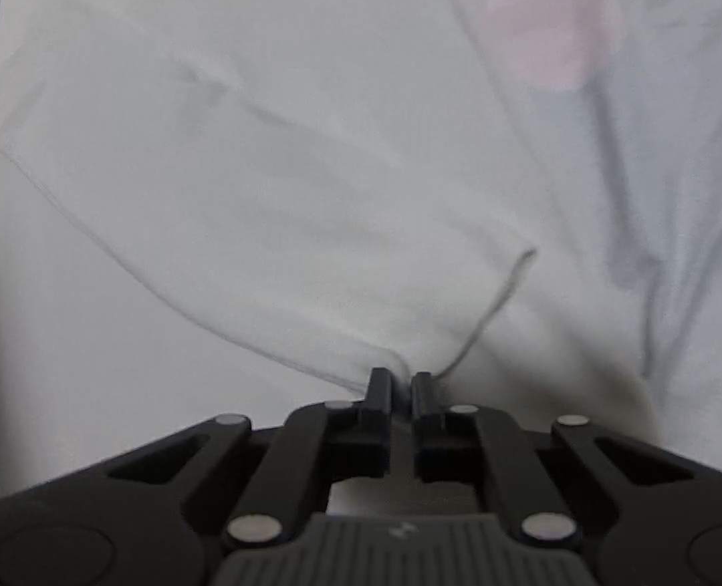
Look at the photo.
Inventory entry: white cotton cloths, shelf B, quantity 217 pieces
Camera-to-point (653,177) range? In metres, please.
0.177
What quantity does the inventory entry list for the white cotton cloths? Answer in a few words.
217 pieces
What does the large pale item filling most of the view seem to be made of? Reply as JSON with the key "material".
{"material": "fabric"}
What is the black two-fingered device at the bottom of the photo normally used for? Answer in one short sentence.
It is used to grip and hold objects.
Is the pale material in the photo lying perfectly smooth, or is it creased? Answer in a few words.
It is creased.
